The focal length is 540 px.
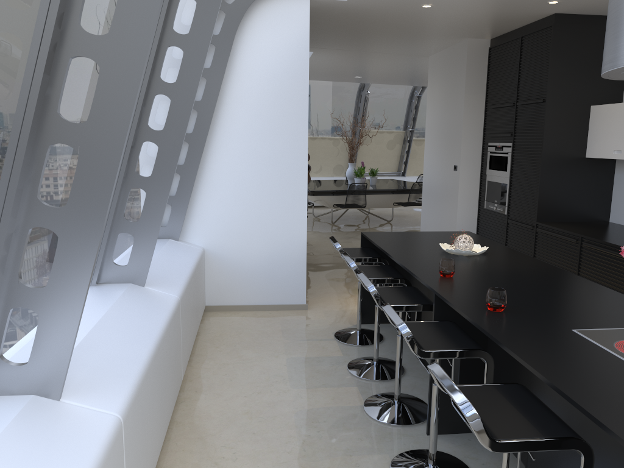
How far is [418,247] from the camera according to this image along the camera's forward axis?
163 inches

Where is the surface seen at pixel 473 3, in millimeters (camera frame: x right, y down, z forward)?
(1473, -2102, 4939)

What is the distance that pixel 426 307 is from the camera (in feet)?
10.1

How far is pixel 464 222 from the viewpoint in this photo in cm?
698

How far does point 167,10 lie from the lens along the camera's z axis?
3195mm

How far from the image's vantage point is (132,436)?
217 cm

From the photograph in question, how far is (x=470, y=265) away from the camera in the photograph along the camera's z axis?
11.6ft

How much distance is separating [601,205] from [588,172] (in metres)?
0.39

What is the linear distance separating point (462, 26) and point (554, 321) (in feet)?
14.4

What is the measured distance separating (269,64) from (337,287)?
8.46 feet

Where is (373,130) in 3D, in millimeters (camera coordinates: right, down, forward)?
(1552, -2618, 13697)

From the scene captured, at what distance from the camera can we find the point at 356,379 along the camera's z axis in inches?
149

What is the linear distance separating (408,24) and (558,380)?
4.88 meters

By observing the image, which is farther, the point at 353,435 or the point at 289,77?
the point at 289,77

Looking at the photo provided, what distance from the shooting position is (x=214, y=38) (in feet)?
15.6

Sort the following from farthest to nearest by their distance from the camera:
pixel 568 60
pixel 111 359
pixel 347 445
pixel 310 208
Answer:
1. pixel 310 208
2. pixel 568 60
3. pixel 347 445
4. pixel 111 359

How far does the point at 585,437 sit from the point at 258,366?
2366 mm

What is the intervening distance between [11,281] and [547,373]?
1.90m

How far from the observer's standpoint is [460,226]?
6977 millimetres

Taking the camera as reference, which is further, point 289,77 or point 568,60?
point 568,60

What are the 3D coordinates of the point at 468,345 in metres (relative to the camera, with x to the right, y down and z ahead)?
(0.72, 0.51, 2.47)

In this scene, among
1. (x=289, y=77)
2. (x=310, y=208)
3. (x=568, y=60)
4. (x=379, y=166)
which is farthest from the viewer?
(x=379, y=166)

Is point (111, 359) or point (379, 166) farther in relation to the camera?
point (379, 166)
